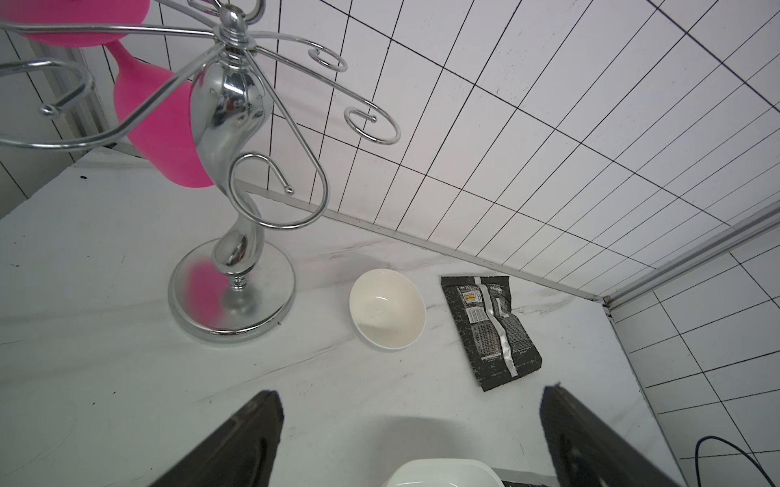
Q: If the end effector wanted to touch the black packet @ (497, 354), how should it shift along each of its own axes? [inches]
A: The fingertips will meet the black packet @ (497, 354) after a gripper-frame move of 6.5 in to the right, 11.7 in down and 11.5 in forward.
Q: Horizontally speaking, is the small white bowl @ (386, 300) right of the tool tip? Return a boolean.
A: false
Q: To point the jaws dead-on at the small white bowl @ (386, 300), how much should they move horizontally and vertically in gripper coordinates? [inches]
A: It's 1.2 in to the left and 7.4 in down in the gripper's frame.
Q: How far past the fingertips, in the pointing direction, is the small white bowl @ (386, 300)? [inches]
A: 11.7 in in the pointing direction.
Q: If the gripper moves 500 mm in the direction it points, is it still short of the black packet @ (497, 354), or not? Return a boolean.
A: false
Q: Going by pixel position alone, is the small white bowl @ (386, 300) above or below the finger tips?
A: The small white bowl @ (386, 300) appears above the finger tips in the photo.
